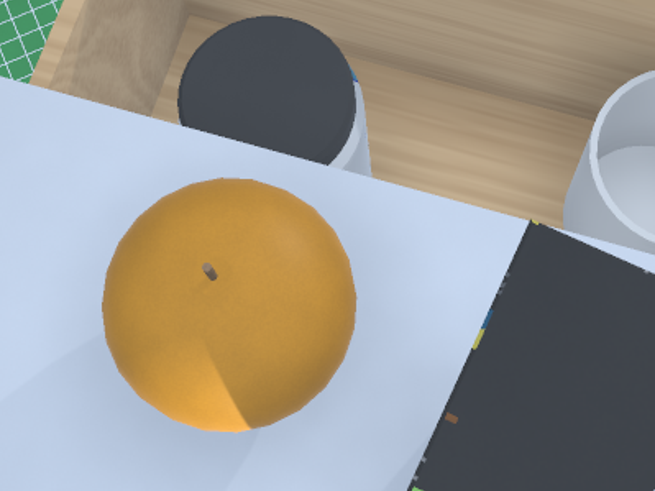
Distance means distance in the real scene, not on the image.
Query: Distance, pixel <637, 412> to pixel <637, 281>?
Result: It's about 23 millimeters.
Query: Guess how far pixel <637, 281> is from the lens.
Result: That's 211 millimeters.
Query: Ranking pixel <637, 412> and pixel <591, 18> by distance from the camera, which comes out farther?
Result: I think pixel <591, 18>.
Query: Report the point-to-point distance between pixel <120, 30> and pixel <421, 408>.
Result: ~233 millimeters
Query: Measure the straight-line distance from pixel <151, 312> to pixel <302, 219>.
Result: Roughly 50 millimeters.
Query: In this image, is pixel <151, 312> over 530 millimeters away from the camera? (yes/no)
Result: No.
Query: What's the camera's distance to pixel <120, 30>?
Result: Somewhere near 526 millimeters.
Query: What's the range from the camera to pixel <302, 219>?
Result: It's roughly 349 millimeters from the lens.
